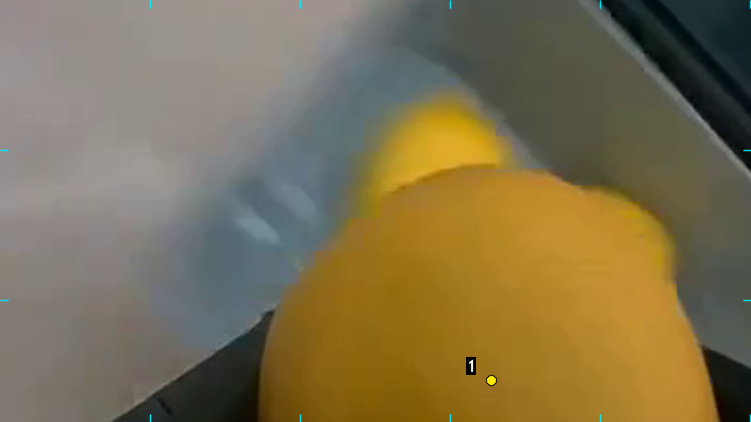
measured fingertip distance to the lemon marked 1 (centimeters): 4.5
